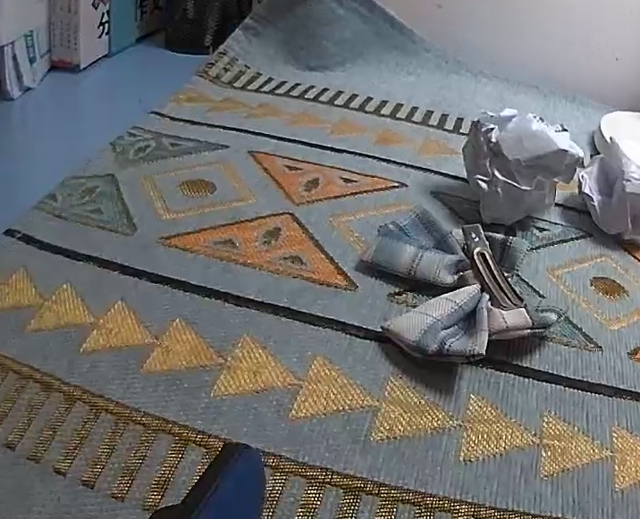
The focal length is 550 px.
- Which is nearer to the camera, would you say: the patterned mat at pixel x=105, y=419 or the point at x=213, y=244?
(A) the patterned mat at pixel x=105, y=419
(B) the point at x=213, y=244
- A
- Which is nearer to the camera, would you say: the point at x=231, y=191 or the point at x=543, y=46?
(A) the point at x=543, y=46
(B) the point at x=231, y=191
- B
- Which is nearer to the camera, would you say: the point at x=371, y=251 or the point at x=485, y=498?
(A) the point at x=371, y=251
(B) the point at x=485, y=498
- B
- Which is nearer to the camera, would you say: the point at x=66, y=511 or the point at x=491, y=184?
(A) the point at x=66, y=511
(B) the point at x=491, y=184
- A
